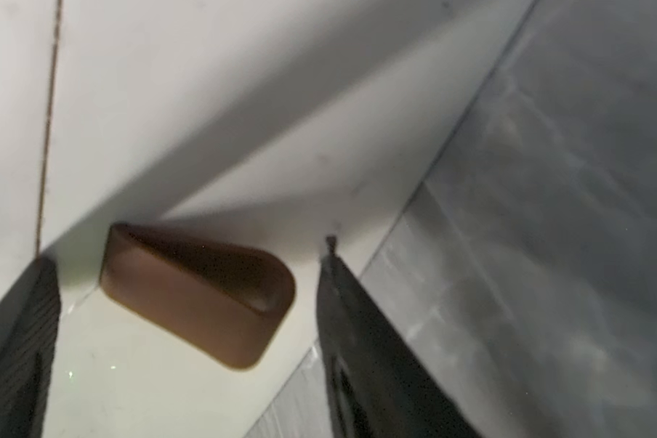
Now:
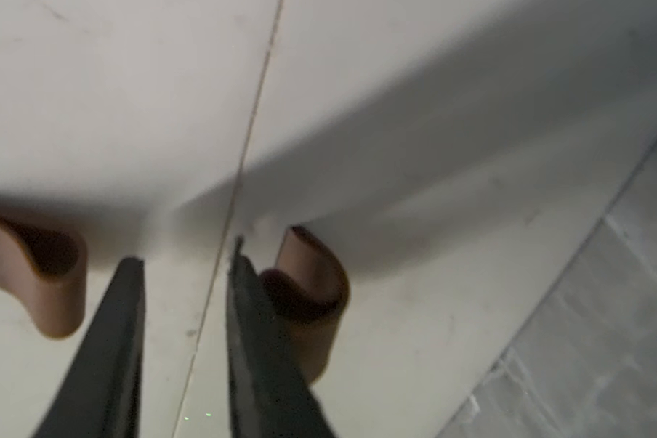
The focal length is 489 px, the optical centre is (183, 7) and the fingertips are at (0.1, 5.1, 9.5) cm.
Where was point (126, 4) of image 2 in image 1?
out of view
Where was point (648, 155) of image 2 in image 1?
[461, 122]
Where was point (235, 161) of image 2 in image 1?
[36, 168]
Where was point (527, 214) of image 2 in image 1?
[353, 186]
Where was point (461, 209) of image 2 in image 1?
[291, 187]
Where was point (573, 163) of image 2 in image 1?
[395, 133]
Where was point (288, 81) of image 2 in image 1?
[86, 78]
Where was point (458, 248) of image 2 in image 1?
[291, 222]
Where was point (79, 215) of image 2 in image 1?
out of view
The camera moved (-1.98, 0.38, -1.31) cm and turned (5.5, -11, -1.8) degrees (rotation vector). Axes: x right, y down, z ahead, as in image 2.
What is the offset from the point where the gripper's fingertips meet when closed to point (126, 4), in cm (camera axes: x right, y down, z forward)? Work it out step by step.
Match in image 1: out of view, so can't triangulate
Depth by eye: about 7.9 cm
Right of the camera = (x - centre x) * depth / focal length = (126 - 183) * 7.9 / 489 = -0.9 cm
Down from the camera = (y - centre y) * depth / focal length = (4 - 7) * 7.9 / 489 = 0.0 cm
Offset = (right, down, depth) - fingertips = (-0.9, 0.0, 7.9) - (0.1, 5.1, 9.5) = (-1.0, -5.1, -1.6) cm
Between the fingers? no
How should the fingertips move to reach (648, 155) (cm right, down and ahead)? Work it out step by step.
Match in image 1: (461, 122)
Lens distortion: small
Without the rotation = (461, 122) rotated by (-5.5, 11, 1.8) degrees = (609, 206)
Disparity in y = 206 - 155 = 51 px
Pixels from centre = 206 - 7 = 199 px
Depth = (focal length * move down - pixels from centre * move ahead) / disparity = (489 * 0.38 - 199 * (-1.31)) / 51 = (185.82 - (-260.69)) / 51 = 446.51 / 51 = 8.8 cm
Right of the camera: about 8.4 cm
Down from the camera: about 2.5 cm
Offset = (right, down, depth) - fingertips = (8.4, 2.5, 8.8) - (0.1, 5.1, 9.5) = (8.3, -2.6, -0.7) cm
Between the fingers? no
